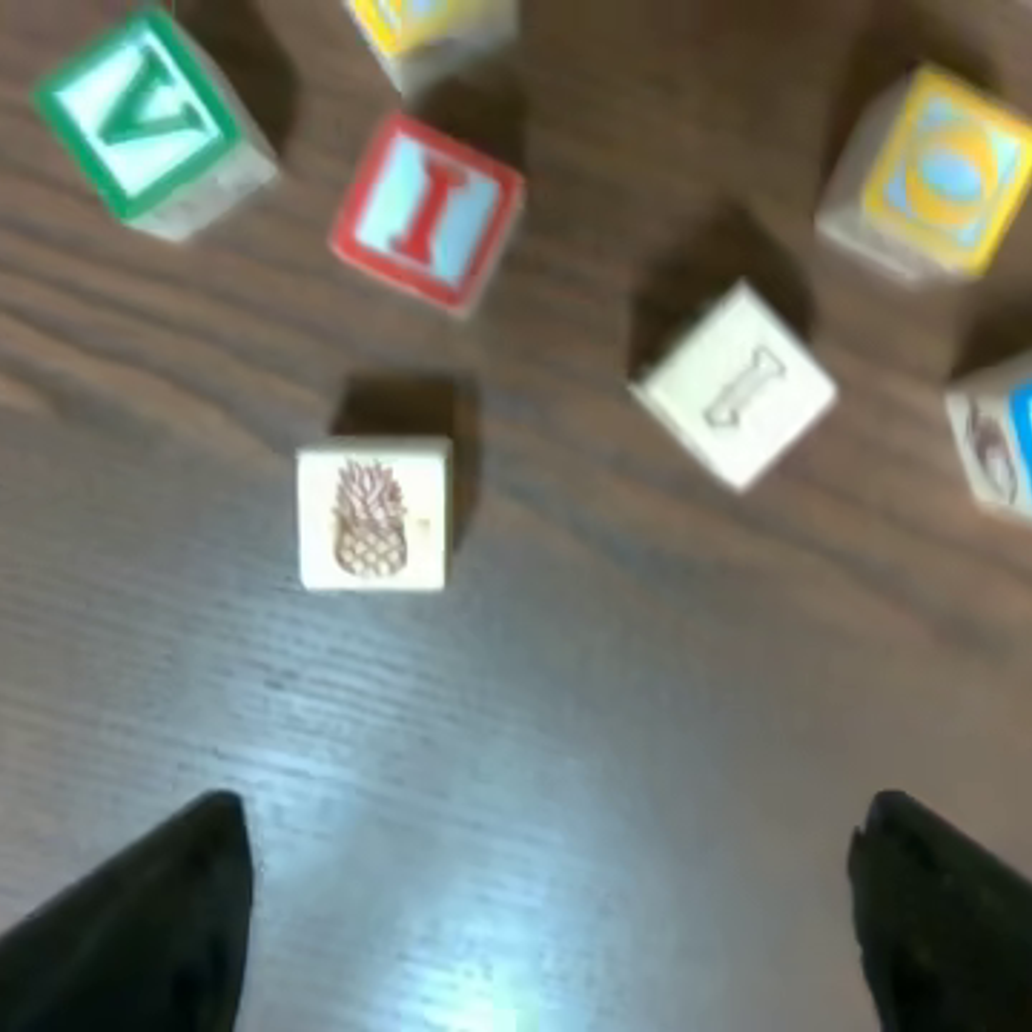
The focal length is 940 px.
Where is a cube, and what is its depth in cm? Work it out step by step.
Pixel: (141, 104)
Edge pixels: (89, 177), (226, 82)
Span in the image = sqrt((226 - 89)^2 + (177 - 82)^2) = 167 px
Physical span: about 3.2 cm
Depth = focal length * physical span / span in the image = 940 * 3.2 / 167 = 18.0 cm
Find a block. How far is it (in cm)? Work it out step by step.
Pixel: (741, 391)
Edge pixels: (682, 444), (793, 332)
Span in the image = sqrt((793 - 682)^2 + (444 - 332)^2) = 158 px
Physical span: about 3.2 cm
Depth = focal length * physical span / span in the image = 940 * 3.2 / 158 = 19.0 cm
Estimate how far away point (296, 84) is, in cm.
20.6
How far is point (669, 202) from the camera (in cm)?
21.4
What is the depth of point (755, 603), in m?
0.231
